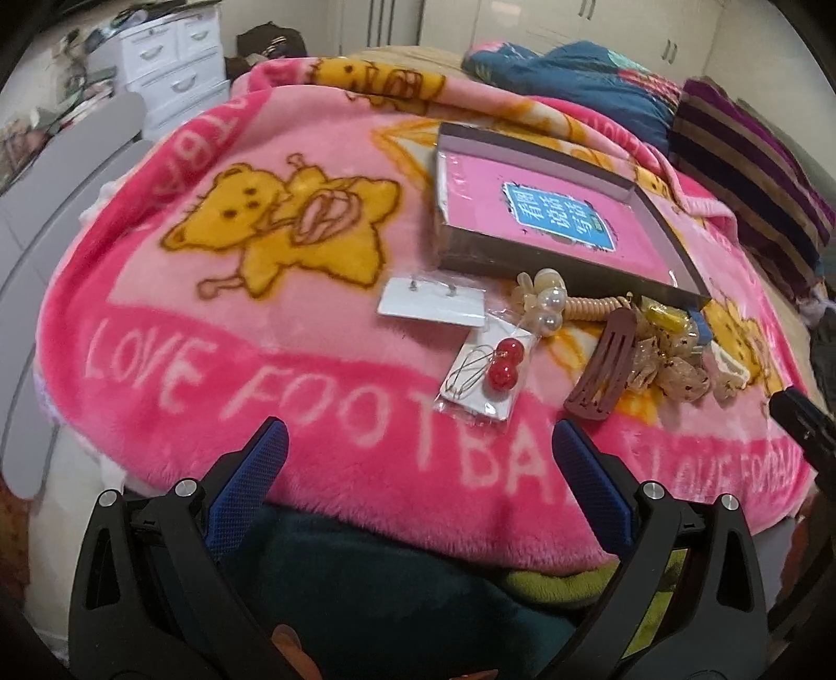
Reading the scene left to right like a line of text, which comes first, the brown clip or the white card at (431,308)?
the white card

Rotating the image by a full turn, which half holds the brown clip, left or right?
right

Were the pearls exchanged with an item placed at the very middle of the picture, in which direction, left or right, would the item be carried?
right

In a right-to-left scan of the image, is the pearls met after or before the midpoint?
before

